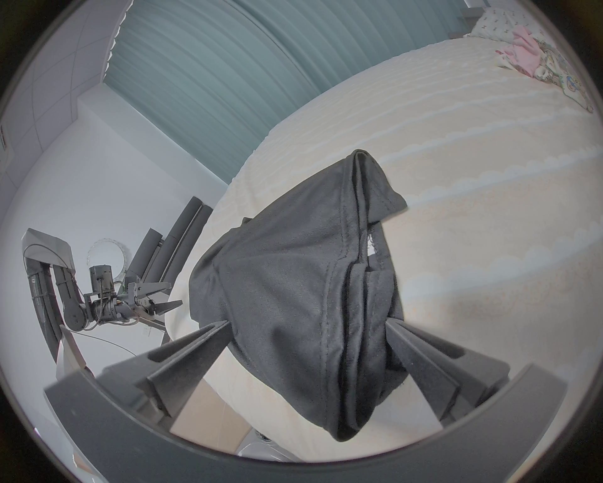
**Question:** What is the distance between the camera and the point at (x=352, y=235)?
**Answer:** Approximately 5.2 in

**Question:** In three-dimensional space, how far apart are the point at (x=352, y=235) and the point at (x=366, y=120)?
**Answer:** Approximately 10.4 in

**Question:** Say the depth of the point at (x=184, y=305).
**Answer:** Approximately 13.1 in

**Question:** Let me know the depth of the point at (x=184, y=178).
**Answer:** Approximately 66.3 in

**Question:** Does the point at (x=171, y=206) or the point at (x=283, y=254) sit farther from the camera?
**Answer:** The point at (x=171, y=206)

